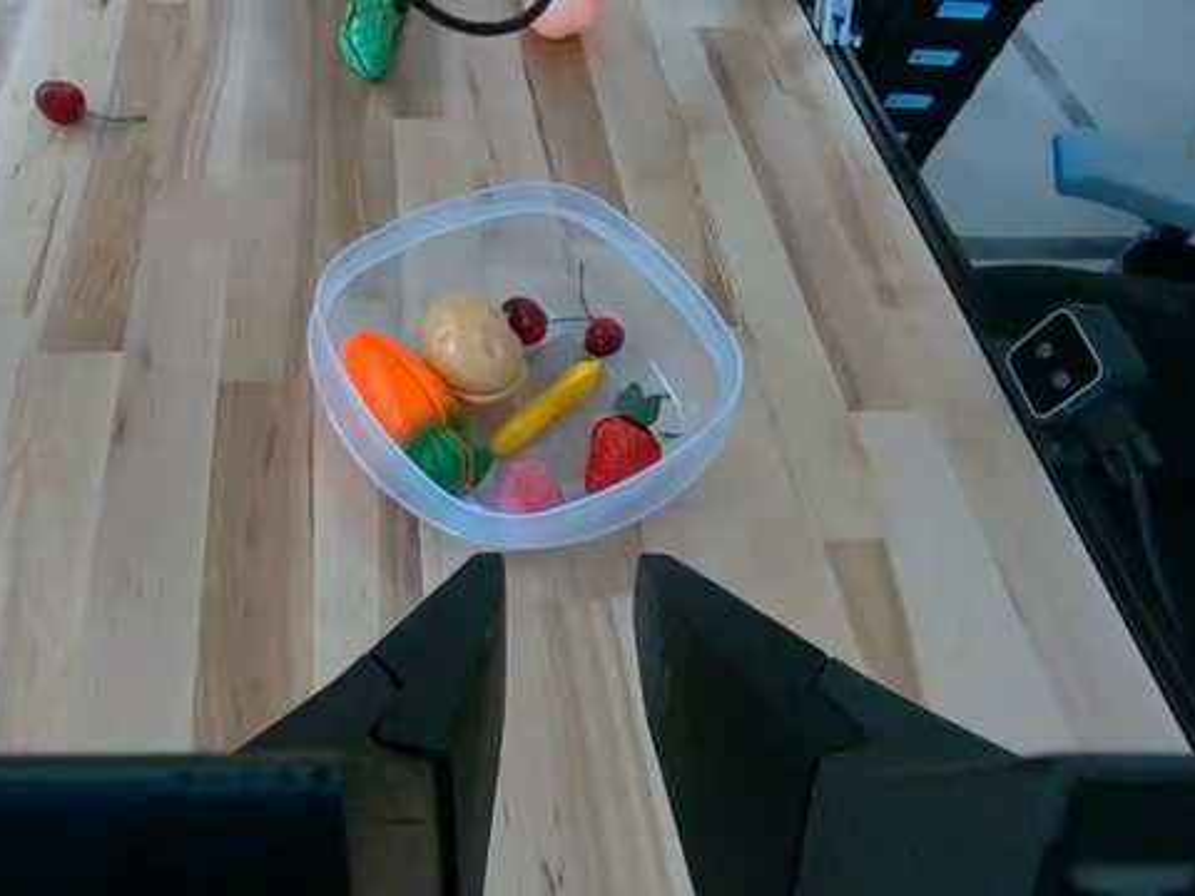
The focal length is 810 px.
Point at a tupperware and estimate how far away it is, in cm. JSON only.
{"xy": [536, 240], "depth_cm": 45.2}
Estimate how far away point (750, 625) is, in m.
0.083
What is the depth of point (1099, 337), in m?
0.388
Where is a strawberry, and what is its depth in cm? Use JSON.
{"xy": [623, 446], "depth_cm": 34.9}
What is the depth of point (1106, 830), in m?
0.037
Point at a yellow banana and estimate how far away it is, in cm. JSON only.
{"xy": [573, 384], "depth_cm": 38.7}
